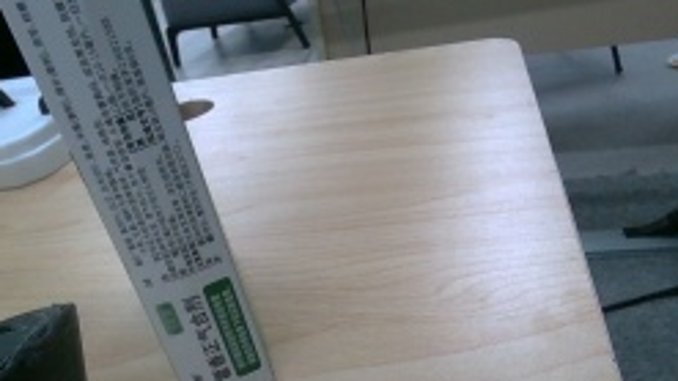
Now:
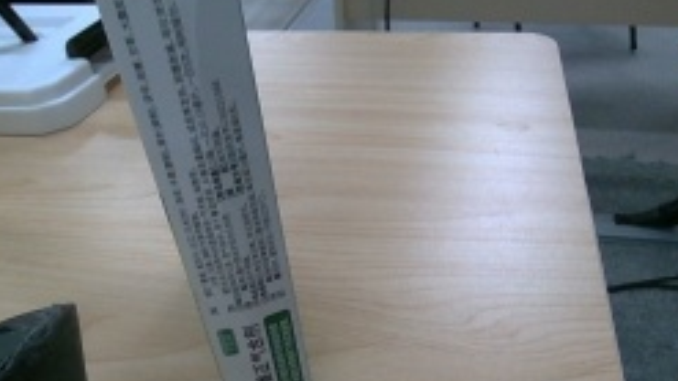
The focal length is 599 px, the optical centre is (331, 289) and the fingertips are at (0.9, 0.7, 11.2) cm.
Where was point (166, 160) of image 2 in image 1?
[68, 111]
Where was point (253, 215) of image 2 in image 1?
[171, 168]
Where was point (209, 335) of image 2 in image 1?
[150, 313]
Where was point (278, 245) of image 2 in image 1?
[205, 203]
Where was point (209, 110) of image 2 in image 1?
[103, 51]
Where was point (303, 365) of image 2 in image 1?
[258, 345]
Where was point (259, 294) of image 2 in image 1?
[193, 260]
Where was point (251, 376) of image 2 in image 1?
[201, 359]
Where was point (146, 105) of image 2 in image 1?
[37, 50]
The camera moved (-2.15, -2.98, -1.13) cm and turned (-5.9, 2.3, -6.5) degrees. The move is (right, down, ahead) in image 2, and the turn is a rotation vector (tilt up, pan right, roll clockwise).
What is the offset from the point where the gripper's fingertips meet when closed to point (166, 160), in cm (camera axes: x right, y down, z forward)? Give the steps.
In image 1: (68, 111)
Lens distortion: small
Without the rotation = (68, 111) rotated by (5.9, -2.3, 6.5) degrees = (54, 5)
Disparity in y = 5 − 160 = -155 px
Pixels from centre = 5 − 289 = -284 px
Depth = (focal length × move down − pixels from centre × move ahead) ÷ disparity = (599 × (-2.98) − (-284) × (-1.13)) ÷ (-155) = (-1785.02 − 320.92) ÷ (-155) = -2105.94 ÷ (-155) = 13.6 cm
Right of the camera = (x − centre x) × depth ÷ focal length = (166 − 331) × 13.6 ÷ 599 = -3.7 cm
Down from the camera = (y − centre y) × depth ÷ focal length = (160 − 289) × 13.6 ÷ 599 = -2.9 cm
From the fingertips = (right, down, depth) − fingertips = (-3.7, -2.9, 13.6) − (0.9, 0.7, 11.2) = (-4.6, -3.6, 2.4) cm
If I closed now, would that point be between the fingertips? no
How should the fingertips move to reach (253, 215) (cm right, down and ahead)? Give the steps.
In image 1: (171, 168)
Lens distortion: small
Without the rotation = (171, 168) rotated by (5.9, -2.3, 6.5) degrees = (159, 81)
Disparity in y = 81 − 215 = -134 px
Pixels from centre = 81 − 289 = -208 px
Depth = (focal length × move down − pixels from centre × move ahead) ÷ disparity = (599 × (-2.98) − (-208) × (-1.13)) ÷ (-134) = (-1785.02 − 235.04) ÷ (-134) = -2020.06 ÷ (-134) = 15.1 cm
Right of the camera = (x − centre x) × depth ÷ focal length = (253 − 331) × 15.1 ÷ 599 = -2.0 cm
Down from the camera = (y − centre y) × depth ÷ focal length = (215 − 289) × 15.1 ÷ 599 = -1.9 cm
From the fingertips = (right, down, depth) − fingertips = (-2.0, -1.9, 15.1) − (0.9, 0.7, 11.2) = (-2.9, -2.6, 3.9) cm
If I closed now, would that point be between the fingertips? no
